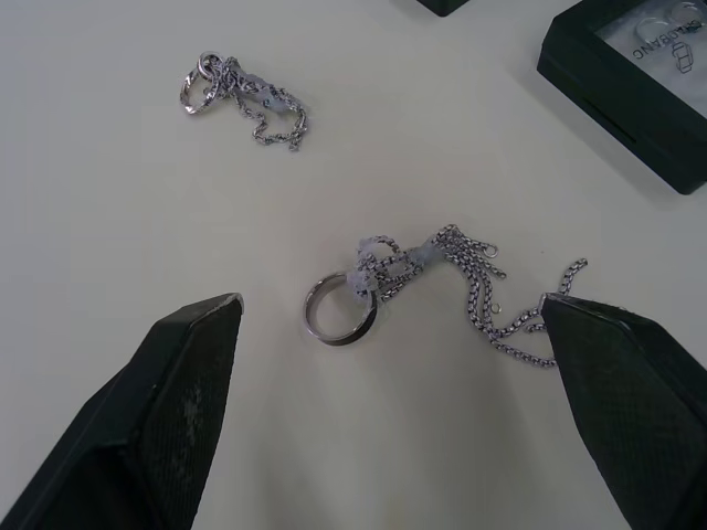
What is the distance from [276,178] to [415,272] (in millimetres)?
61

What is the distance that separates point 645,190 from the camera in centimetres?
13.6

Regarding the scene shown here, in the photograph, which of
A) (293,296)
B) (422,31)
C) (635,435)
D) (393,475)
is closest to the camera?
(635,435)

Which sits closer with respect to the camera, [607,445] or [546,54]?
[607,445]

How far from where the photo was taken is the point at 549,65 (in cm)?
15.2

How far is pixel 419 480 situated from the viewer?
0.110 metres

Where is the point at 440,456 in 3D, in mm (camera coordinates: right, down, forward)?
(23, 50, 112)

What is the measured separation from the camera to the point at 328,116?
0.163 metres

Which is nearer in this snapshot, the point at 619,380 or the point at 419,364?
the point at 619,380

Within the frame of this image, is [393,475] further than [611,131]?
No

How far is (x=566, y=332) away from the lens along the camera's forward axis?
0.297 ft

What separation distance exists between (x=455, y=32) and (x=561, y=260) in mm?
100

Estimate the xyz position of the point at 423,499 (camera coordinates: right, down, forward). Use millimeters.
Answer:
(18, 59, 108)

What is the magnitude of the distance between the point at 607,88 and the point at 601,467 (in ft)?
0.376

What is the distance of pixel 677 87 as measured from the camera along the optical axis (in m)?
0.142

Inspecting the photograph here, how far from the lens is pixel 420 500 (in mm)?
108

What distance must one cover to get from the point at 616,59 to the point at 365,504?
148 millimetres

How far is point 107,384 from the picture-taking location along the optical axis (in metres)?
0.063

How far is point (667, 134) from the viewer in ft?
0.416

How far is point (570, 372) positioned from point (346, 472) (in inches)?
2.43

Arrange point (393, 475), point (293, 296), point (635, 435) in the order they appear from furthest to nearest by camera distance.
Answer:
point (293, 296)
point (393, 475)
point (635, 435)

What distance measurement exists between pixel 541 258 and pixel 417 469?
70mm

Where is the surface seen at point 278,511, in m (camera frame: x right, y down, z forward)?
(-0.019, 0.064, 0.111)
